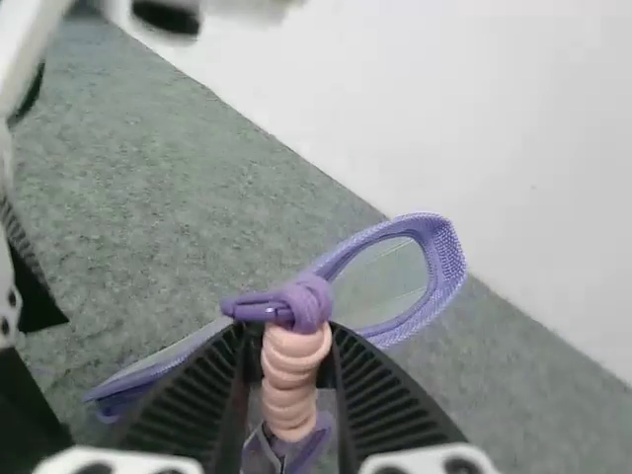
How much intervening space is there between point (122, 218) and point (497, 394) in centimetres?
38.6

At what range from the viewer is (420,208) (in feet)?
1.799

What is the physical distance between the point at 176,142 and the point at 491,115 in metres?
0.335

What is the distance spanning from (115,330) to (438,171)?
37.1cm

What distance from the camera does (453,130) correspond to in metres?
0.485

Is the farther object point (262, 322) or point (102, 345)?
point (102, 345)

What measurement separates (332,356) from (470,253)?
1.551ft

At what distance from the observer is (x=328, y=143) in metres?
0.554

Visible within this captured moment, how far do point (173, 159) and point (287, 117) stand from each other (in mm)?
161

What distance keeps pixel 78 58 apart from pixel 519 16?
1.543 feet

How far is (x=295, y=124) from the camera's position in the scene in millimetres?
559

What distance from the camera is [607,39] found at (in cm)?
39.2

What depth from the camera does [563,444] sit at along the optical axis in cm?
43.1

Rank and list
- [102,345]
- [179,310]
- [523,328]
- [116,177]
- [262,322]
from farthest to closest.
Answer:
[523,328] → [116,177] → [179,310] → [102,345] → [262,322]

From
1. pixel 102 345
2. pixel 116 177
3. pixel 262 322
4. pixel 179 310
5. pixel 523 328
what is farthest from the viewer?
pixel 523 328

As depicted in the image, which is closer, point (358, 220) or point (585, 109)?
point (585, 109)

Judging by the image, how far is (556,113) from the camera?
1.436 feet

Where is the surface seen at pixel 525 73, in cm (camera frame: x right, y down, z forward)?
(19.2, -15.8, 43.1)

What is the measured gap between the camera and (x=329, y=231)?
0.497 meters

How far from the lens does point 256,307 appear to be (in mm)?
112

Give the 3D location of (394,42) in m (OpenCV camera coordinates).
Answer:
(0.071, -0.202, 0.465)

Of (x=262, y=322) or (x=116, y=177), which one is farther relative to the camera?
(x=116, y=177)

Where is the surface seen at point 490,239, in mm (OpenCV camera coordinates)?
(195, 2, 530)
